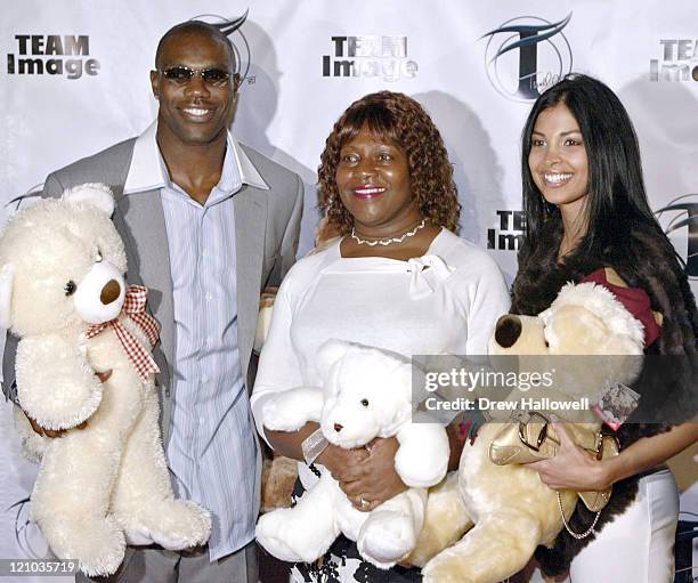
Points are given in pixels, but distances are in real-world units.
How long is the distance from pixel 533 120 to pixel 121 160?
1.01 metres

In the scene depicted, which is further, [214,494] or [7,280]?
[214,494]

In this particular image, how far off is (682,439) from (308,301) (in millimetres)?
864

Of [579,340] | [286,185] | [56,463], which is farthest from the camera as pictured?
[286,185]

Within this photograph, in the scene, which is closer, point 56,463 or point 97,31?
point 56,463

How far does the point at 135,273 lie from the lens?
88.1 inches

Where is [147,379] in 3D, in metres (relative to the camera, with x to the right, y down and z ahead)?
(-0.46, 0.20, 2.13)

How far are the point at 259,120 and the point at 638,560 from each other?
169 centimetres

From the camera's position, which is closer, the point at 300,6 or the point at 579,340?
the point at 579,340

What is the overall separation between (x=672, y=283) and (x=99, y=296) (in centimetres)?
119

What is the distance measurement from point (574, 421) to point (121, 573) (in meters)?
1.18

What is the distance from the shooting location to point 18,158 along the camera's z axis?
9.46 feet

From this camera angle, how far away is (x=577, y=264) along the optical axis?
1939 mm

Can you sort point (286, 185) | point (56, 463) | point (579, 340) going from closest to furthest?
point (579, 340) < point (56, 463) < point (286, 185)

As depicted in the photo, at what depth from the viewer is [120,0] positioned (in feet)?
9.27

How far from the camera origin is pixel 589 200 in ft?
6.72

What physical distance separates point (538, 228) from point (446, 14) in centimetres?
88

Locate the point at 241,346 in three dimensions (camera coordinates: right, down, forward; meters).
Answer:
(-0.27, 0.14, 2.29)

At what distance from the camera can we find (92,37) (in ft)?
9.32

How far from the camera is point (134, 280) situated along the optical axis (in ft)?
7.35

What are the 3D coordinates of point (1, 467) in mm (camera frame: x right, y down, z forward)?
(-1106, 559, 2938)

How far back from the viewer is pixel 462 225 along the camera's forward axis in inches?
113

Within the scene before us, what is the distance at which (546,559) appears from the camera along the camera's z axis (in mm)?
1994
